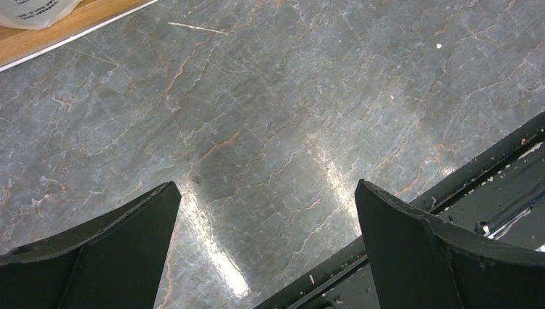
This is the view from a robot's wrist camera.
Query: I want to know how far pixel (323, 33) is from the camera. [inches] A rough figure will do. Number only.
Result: 15
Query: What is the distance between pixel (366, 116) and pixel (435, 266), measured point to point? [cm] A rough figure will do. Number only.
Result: 33
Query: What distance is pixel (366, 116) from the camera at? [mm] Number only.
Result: 389
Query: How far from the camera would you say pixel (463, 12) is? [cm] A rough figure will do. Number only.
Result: 42
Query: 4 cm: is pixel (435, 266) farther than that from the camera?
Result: yes
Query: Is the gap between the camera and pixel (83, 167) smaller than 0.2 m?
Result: no
